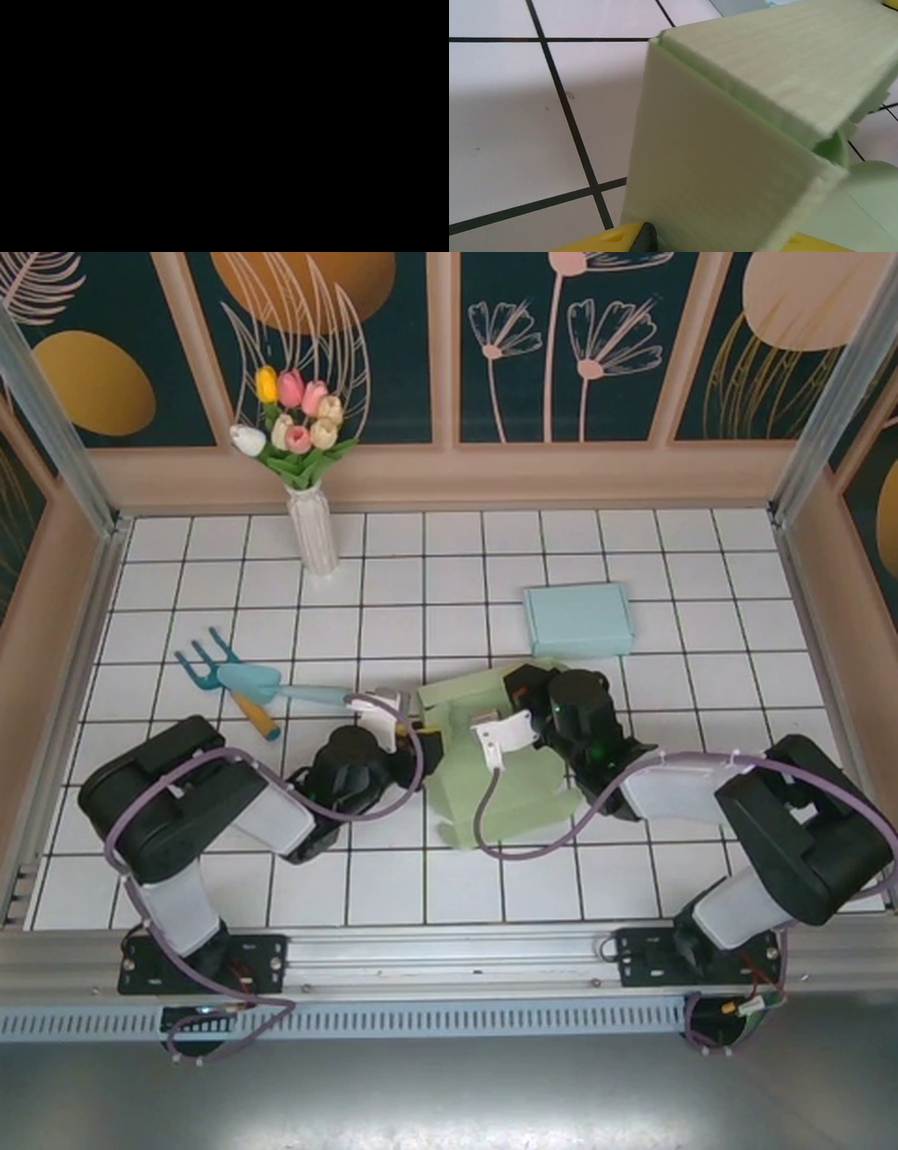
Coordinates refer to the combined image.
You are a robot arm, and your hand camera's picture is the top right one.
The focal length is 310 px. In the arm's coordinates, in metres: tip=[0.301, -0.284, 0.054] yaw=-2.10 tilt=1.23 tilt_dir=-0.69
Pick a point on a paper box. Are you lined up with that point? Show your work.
Paper box: at (759, 131)
Going straight down, the gripper lands at: (700, 236)
Error right in the image: about -0.014 m, ignoring height (the point only appears right of the landing spot because of the viewpoint)
Error up in the image: about -0.004 m
Image right, in the arm's axes = (cos(yaw), sin(yaw)) = (cos(-2.10), sin(-2.10)) = (-0.505, -0.863)
Image up, in the arm's axes = (-sin(yaw), cos(yaw)) = (0.863, -0.505)
Move = error right * image right + error up * image up = -0.014 * (-0.505, -0.863) + (-0.004) * (0.863, -0.505) = (0.004, 0.014) m
Goal = tip + move = (0.301, -0.284) + (0.004, 0.014) = (0.305, -0.270) m
Distance to move = sqrt(0.004^2 + 0.014^2) = 0.015 m
Lined up (within 0.02 m)? 0.015 < 0.02, so yes
